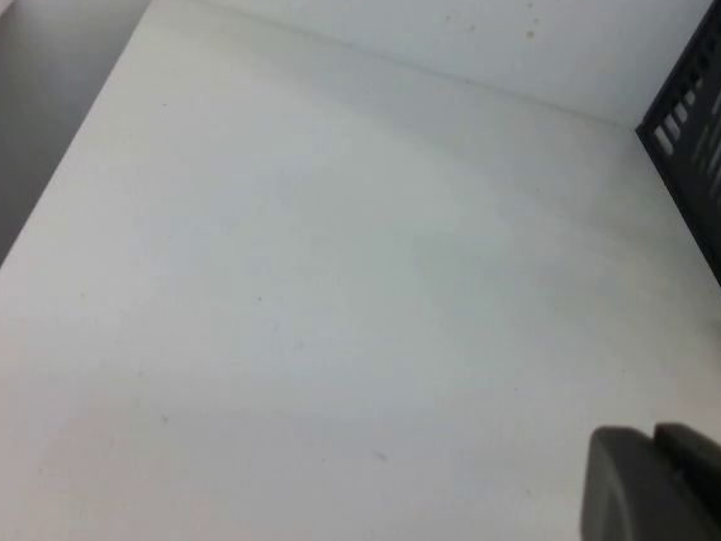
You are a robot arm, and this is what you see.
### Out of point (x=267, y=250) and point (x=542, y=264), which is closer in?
point (x=267, y=250)

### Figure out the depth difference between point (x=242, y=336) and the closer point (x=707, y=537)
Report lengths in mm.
219 millimeters

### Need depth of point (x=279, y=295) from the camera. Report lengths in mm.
325 millimeters

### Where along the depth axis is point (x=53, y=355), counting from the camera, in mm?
264 millimeters

